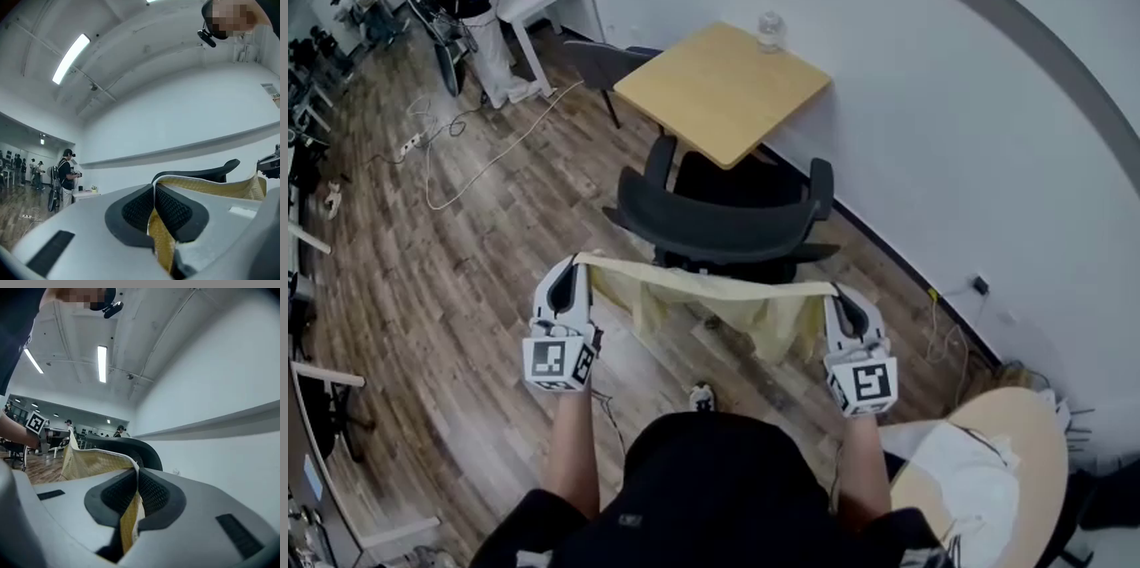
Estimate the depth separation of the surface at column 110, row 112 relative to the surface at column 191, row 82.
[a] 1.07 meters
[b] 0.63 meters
a

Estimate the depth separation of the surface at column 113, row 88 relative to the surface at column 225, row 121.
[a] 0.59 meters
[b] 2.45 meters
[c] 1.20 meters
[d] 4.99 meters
c

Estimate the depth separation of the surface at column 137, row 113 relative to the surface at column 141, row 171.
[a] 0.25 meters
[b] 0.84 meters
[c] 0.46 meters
a

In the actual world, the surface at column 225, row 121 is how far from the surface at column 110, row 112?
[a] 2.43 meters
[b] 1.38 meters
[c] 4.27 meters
a

